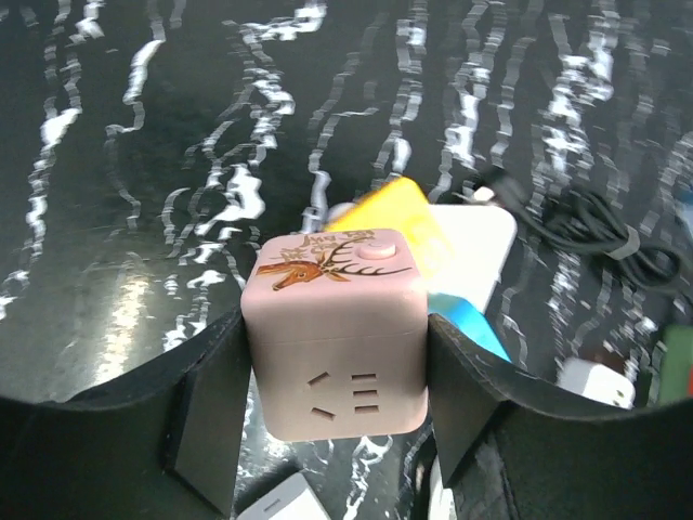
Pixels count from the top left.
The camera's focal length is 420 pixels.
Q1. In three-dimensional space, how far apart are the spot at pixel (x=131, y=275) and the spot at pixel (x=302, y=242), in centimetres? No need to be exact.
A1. approx. 18 cm

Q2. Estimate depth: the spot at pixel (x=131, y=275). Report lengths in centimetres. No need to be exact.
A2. approx. 28 cm

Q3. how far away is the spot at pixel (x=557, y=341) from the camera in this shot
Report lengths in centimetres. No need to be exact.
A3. approx. 38 cm

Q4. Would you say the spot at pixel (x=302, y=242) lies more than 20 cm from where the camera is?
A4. no

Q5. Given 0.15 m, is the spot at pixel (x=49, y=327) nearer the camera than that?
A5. no

